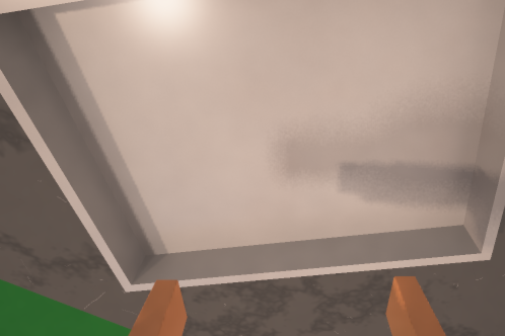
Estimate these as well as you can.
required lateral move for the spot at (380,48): Right
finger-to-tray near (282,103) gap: 10.2 cm
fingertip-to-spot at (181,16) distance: 13.2 cm
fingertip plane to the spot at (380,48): 9.2 cm
